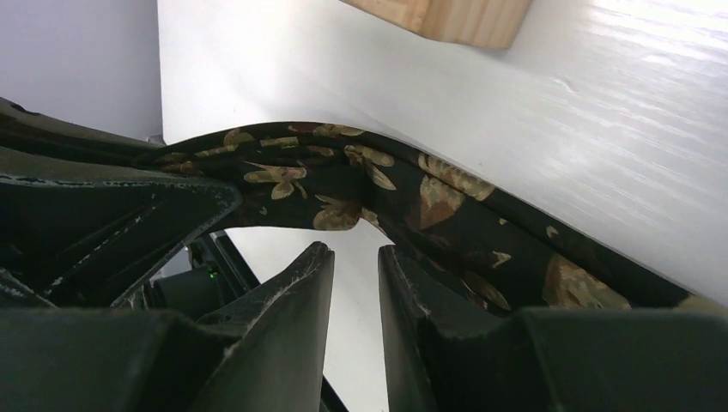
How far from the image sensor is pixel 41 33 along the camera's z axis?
416mm

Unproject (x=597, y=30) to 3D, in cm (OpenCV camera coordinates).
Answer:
(6.9, -5.1, 10.7)

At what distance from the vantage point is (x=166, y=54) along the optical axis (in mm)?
429

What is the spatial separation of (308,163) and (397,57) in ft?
0.206

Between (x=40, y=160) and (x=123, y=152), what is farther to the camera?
(x=123, y=152)

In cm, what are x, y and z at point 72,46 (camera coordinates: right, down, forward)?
(-34.6, -18.9, 44.0)

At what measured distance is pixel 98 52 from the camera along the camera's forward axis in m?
0.457

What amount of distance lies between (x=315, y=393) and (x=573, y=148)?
109 millimetres

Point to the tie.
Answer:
(386, 184)

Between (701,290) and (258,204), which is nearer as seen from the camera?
(701,290)

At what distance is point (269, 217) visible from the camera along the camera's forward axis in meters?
0.175

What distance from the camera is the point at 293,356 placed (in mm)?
70

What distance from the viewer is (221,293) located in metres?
0.379

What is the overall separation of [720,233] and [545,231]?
0.141 ft

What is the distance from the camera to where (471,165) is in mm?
148

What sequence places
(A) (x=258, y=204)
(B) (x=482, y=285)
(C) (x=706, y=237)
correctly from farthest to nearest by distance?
(A) (x=258, y=204) > (B) (x=482, y=285) > (C) (x=706, y=237)

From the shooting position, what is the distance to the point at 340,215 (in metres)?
0.178

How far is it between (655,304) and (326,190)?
124 millimetres
